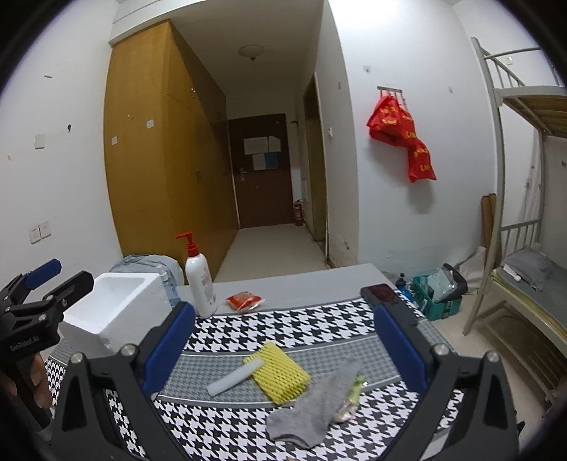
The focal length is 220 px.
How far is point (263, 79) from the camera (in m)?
2.80
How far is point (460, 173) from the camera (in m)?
1.26
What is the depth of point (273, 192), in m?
3.84
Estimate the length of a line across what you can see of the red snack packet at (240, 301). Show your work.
Actual span: about 8.3 cm
Edges: (227, 303), (262, 298)
Span in pixels = sqrt((262 - 227)^2 + (303 - 298)^2) = 35 px
